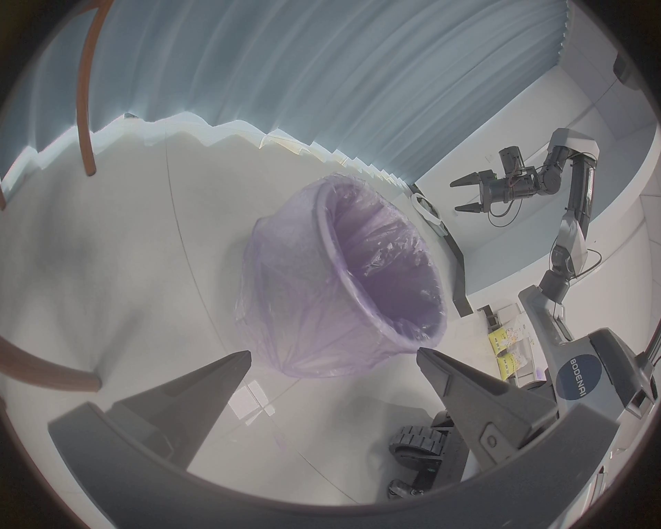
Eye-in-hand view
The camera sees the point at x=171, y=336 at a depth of 7.9 in.
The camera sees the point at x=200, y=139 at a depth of 15.9 in.
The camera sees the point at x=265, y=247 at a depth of 7.2 in.
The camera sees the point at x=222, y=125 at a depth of 19.4 in.
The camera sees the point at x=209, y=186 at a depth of 14.3 in.
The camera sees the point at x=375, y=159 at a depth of 45.0 in.
